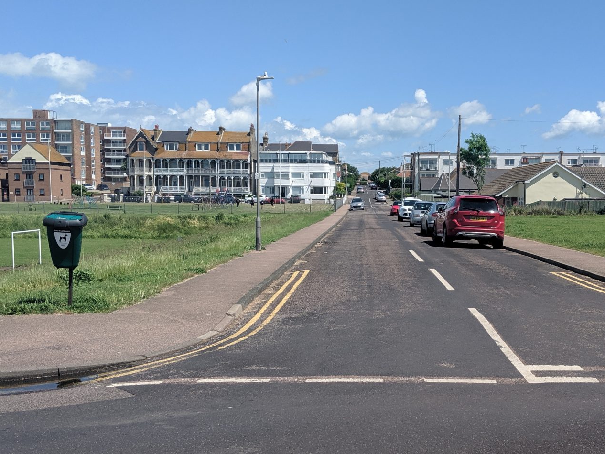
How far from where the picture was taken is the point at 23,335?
31.1 feet

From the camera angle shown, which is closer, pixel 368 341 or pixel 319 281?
pixel 368 341

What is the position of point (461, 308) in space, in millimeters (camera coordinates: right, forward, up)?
(2786, 11883, -1433)

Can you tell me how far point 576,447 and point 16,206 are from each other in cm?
7559

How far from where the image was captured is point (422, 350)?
28.7ft

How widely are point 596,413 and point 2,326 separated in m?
7.96

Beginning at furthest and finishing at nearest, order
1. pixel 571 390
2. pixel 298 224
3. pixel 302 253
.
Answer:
pixel 298 224, pixel 302 253, pixel 571 390

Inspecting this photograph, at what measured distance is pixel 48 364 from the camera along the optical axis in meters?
8.01

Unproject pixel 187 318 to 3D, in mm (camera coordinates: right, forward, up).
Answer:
(-1769, 10850, -1423)

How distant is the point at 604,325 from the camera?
1021 centimetres

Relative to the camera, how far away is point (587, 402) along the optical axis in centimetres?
631

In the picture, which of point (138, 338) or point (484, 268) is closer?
point (138, 338)

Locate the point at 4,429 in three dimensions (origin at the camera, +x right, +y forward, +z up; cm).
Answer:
(-250, 600, -171)

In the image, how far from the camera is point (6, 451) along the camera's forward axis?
5442 mm

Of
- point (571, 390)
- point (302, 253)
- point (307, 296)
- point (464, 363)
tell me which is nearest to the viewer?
point (571, 390)

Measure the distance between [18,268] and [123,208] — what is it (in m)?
45.7

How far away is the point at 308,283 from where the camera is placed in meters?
15.8

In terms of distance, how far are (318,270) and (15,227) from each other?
102ft

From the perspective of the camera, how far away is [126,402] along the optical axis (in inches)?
266

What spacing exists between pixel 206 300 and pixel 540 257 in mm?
12482

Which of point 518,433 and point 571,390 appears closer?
point 518,433

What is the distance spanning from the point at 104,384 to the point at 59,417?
1.17 metres

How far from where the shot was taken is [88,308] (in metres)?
11.3
